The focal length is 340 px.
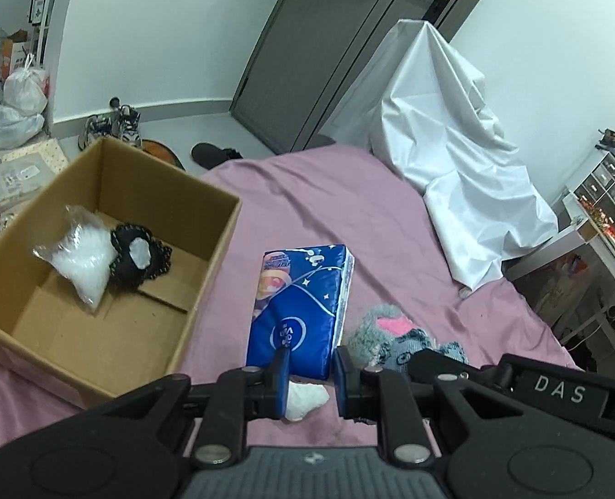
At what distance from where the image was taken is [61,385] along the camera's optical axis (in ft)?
0.489

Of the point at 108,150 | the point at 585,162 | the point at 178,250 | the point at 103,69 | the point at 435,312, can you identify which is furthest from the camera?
the point at 103,69

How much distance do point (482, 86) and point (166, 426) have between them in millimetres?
1078

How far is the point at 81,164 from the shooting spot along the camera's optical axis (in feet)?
0.748

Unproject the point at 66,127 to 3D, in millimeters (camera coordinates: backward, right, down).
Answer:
(-911, -834, -441)

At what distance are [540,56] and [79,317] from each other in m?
1.206

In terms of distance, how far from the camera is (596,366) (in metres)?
0.810

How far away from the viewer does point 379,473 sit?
51 millimetres

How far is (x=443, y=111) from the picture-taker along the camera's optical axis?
74.4 cm

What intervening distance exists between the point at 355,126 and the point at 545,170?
60.4 cm

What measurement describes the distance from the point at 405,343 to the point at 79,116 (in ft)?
4.140

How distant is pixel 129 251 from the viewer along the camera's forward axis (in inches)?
9.86

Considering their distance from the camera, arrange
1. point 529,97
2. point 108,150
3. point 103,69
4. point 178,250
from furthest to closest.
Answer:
point 103,69
point 529,97
point 178,250
point 108,150

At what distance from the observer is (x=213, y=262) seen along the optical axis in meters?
0.224

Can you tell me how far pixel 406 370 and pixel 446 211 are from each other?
0.531 m

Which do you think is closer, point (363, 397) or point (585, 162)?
point (363, 397)

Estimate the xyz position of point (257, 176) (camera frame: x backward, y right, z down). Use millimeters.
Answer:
(-462, -69, -102)

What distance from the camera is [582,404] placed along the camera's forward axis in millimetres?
69

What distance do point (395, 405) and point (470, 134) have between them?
34.43 inches

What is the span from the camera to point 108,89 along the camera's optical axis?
969 millimetres

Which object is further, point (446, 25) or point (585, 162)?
point (446, 25)

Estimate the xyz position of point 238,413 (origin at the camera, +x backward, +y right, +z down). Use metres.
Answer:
(-0.074, -0.017, 0.039)

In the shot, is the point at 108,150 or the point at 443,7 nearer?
the point at 108,150
